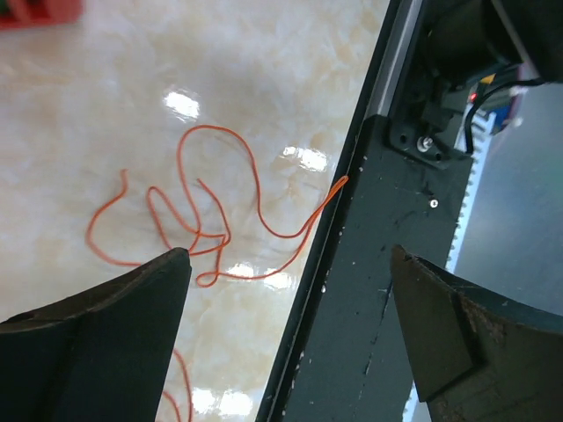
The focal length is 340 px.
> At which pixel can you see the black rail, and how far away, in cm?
<369, 290>, 28.6 centimeters
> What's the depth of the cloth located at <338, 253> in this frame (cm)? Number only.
Cloth not found
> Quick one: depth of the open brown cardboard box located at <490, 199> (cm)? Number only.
No open brown cardboard box visible
